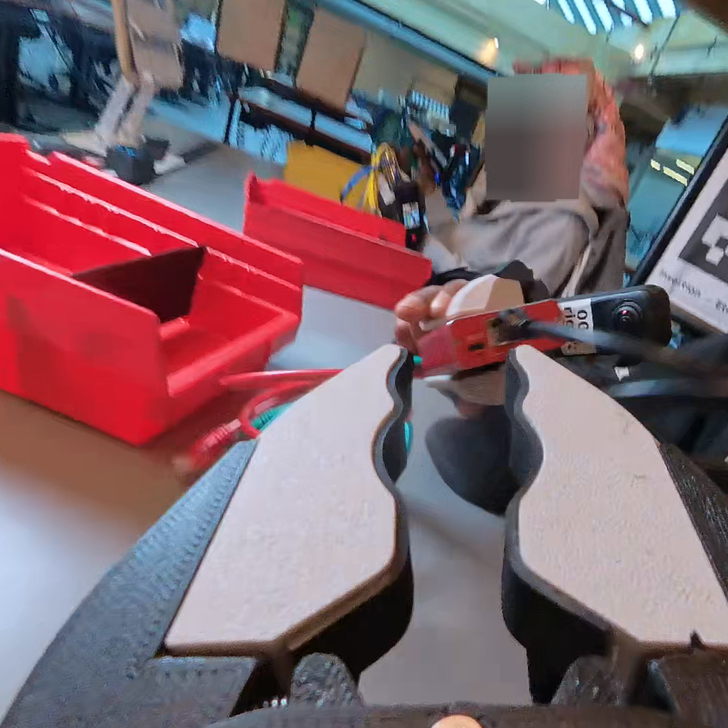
> Which is more close to camera, the point at [441, 139] or the point at [306, 227]?
the point at [306, 227]
> Which is more close to camera, the point at [509, 234] or the point at [310, 312]?
the point at [310, 312]
> Which is more close to camera, the point at [291, 200] or the point at [188, 652]?
the point at [188, 652]
> Give the depth of the point at [306, 558] relative to the camera. In m, please.
0.07 m
> How far are the point at [310, 312] and the point at [441, 139] from each other? In m, please.
3.06 m
